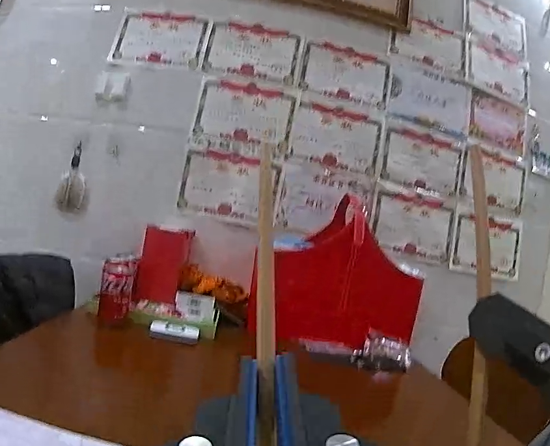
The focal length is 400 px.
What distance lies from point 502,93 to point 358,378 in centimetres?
107.1

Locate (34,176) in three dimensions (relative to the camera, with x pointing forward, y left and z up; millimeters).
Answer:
(1042, 716, 158)

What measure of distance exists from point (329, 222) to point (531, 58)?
1027mm

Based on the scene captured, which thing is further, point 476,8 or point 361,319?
point 476,8

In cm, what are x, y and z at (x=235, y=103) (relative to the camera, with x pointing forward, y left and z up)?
(109.2, 10.9, 34.0)

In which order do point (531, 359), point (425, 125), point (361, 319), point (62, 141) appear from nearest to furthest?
point (531, 359)
point (361, 319)
point (62, 141)
point (425, 125)

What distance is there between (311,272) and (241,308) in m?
0.197

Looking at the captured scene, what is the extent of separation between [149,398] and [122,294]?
1.079ft

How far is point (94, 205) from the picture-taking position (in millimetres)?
1057

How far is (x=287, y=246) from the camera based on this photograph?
3.100ft

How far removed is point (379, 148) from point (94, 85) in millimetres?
859

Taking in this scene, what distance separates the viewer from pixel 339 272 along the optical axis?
903 mm

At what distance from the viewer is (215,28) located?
3.572 feet

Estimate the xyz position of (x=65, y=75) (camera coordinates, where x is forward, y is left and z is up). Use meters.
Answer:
(1.051, 0.631, 0.472)

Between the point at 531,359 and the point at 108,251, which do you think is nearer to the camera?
the point at 531,359

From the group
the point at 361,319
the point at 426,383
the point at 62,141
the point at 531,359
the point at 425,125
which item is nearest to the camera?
the point at 531,359

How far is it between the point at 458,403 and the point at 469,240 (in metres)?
0.639

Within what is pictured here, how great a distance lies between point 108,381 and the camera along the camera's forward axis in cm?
47.7

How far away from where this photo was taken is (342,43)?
3.668 feet

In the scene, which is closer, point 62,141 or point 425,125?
point 62,141

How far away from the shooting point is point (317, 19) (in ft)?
3.651

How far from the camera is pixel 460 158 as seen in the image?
3.759ft

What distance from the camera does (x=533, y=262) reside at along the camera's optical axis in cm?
117.1
